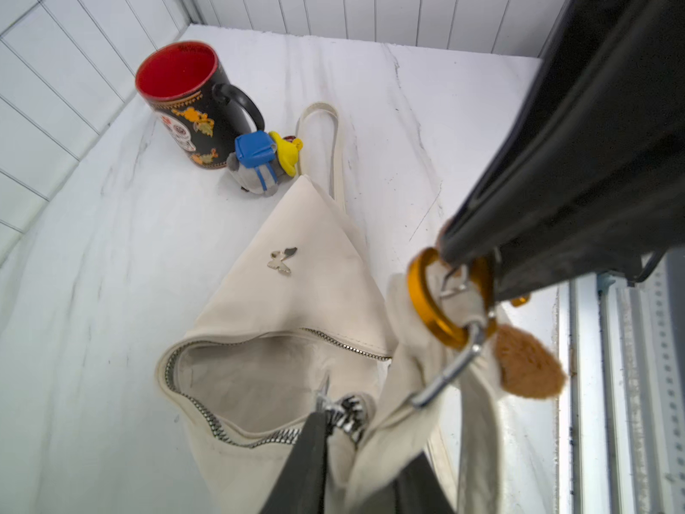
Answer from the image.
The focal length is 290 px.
the black mug at (186, 102) to the bag at (289, 302) dist - 10 inches
camera proximity the bag at (289, 302) vs the black mug at (186, 102) - the bag
camera-to-surface at (175, 419) distance - 11 inches
